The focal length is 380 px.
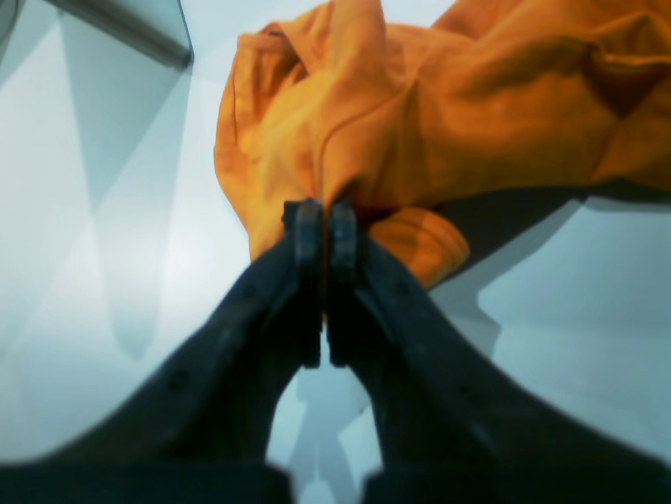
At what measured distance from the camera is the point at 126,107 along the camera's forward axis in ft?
1.048

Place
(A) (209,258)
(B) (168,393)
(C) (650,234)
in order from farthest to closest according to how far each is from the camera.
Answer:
(A) (209,258), (C) (650,234), (B) (168,393)

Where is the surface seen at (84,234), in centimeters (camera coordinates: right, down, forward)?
(-22.6, -1.6, 33.8)

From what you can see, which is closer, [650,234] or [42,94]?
[650,234]

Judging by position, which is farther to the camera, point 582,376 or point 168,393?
point 582,376

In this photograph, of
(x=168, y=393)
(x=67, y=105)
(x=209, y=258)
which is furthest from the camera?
(x=67, y=105)

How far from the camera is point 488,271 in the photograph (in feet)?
0.608

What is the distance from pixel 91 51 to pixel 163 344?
0.284 m

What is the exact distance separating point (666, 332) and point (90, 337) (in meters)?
0.389

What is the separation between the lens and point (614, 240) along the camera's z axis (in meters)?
0.162

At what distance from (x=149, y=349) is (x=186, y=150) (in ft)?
0.505

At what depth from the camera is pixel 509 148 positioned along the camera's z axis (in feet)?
0.442

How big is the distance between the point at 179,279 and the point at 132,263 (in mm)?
57

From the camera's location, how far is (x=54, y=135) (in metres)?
0.374

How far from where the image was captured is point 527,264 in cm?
17.7

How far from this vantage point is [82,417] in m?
0.323

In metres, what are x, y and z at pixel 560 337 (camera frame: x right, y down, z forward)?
(0.100, 0.038, 0.170)

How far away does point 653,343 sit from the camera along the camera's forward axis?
15.4cm

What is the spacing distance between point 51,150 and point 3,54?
0.627ft

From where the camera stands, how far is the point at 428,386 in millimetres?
61

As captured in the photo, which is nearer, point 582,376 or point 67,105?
point 582,376

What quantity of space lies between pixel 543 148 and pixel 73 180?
390 mm

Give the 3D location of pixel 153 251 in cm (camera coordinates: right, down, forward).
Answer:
(-14.1, 0.0, 29.3)
